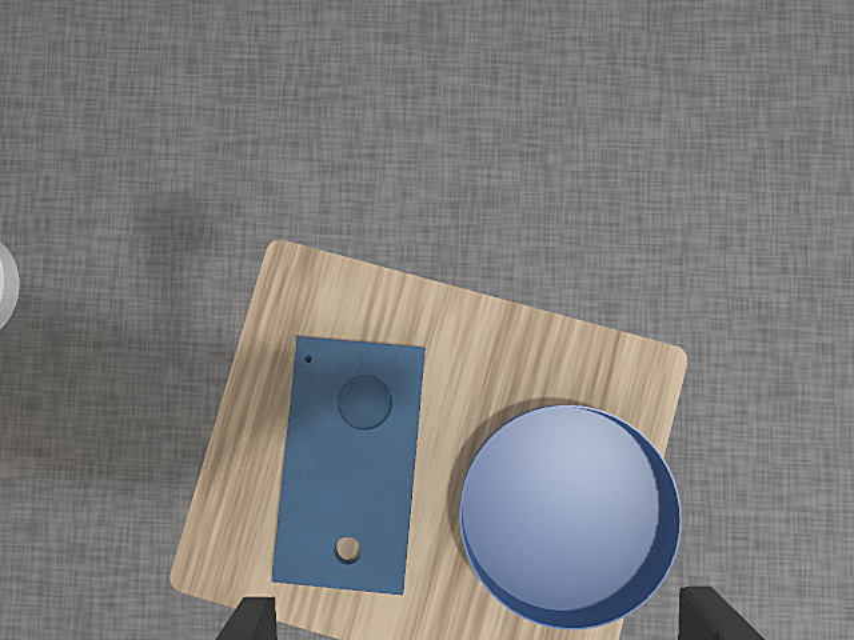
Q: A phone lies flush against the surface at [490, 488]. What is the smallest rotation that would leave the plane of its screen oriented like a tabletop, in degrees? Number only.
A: 0
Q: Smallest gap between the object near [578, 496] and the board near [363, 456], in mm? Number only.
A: 33
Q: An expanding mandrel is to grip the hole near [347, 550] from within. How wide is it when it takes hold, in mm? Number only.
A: 19
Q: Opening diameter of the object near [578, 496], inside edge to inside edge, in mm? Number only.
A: 142
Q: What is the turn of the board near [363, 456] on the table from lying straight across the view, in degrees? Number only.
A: 85
